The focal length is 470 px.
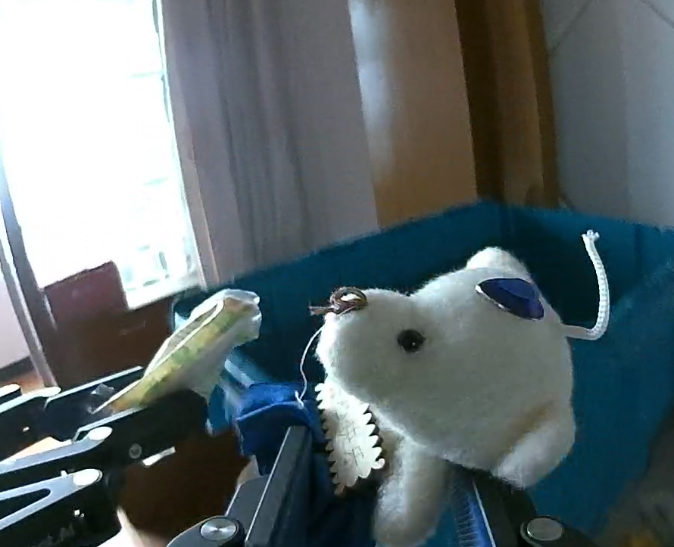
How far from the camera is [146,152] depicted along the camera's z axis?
147.7 centimetres

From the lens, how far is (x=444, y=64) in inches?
30.88

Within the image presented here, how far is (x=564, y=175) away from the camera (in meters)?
0.811

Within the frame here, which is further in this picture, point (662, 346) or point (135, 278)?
point (135, 278)

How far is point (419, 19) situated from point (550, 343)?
87.5 centimetres

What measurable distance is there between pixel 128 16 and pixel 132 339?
43.43 inches

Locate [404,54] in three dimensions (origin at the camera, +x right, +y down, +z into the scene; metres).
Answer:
(0.125, -0.440, 0.852)

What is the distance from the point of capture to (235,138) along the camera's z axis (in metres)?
1.374

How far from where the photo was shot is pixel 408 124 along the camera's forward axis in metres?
0.909

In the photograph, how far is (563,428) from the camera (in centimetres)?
7.8

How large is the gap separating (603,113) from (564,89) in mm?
90

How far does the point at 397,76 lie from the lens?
0.886m

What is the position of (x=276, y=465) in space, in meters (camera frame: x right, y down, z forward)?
(-0.014, 0.041, 0.095)

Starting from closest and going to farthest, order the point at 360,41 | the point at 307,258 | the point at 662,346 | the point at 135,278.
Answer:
the point at 662,346, the point at 307,258, the point at 360,41, the point at 135,278

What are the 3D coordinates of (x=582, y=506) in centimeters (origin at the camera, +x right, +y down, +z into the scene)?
(18.5, 17.6, 28.7)

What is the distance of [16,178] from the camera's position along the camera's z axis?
124.4 centimetres

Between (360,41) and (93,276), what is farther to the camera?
(93,276)

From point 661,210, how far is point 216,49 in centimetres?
121.5

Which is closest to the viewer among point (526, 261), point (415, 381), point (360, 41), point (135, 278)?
point (415, 381)

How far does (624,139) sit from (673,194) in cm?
13.1

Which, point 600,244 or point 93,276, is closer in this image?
point 600,244

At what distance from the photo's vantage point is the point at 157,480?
154.3cm

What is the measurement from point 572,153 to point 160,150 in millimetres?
1285
